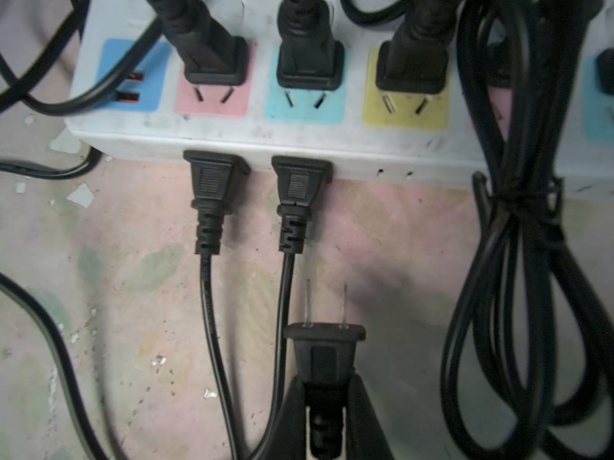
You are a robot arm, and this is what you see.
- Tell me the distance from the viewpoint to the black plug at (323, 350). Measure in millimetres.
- 77 mm
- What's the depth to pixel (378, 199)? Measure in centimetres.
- 13.3 cm
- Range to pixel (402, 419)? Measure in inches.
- 4.5 in
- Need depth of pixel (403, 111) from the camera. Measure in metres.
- 0.108 m
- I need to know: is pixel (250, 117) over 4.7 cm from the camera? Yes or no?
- Yes
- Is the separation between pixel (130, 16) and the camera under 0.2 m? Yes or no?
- Yes
